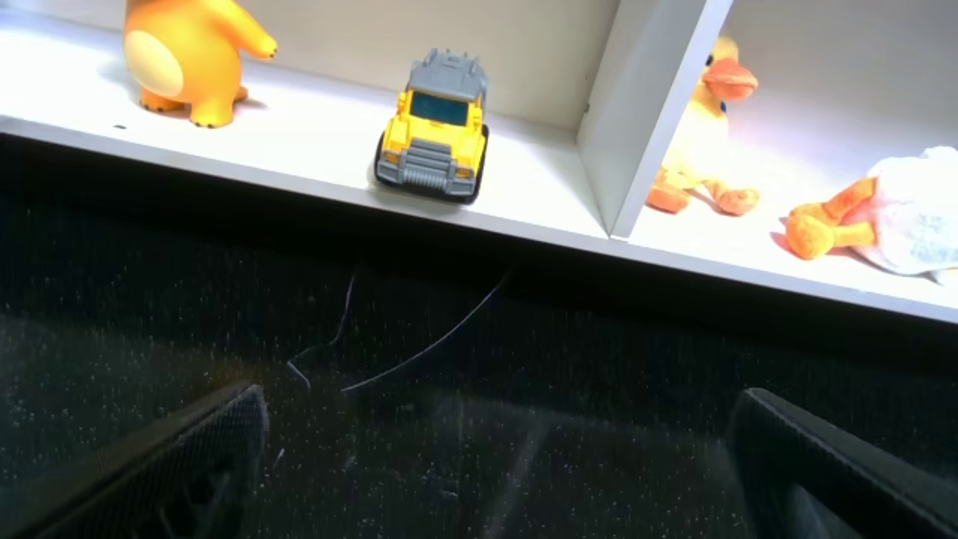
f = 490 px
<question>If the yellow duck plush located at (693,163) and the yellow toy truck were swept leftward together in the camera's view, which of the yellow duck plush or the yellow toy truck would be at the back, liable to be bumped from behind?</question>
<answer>the yellow duck plush</answer>
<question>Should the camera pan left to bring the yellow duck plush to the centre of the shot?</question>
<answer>no</answer>
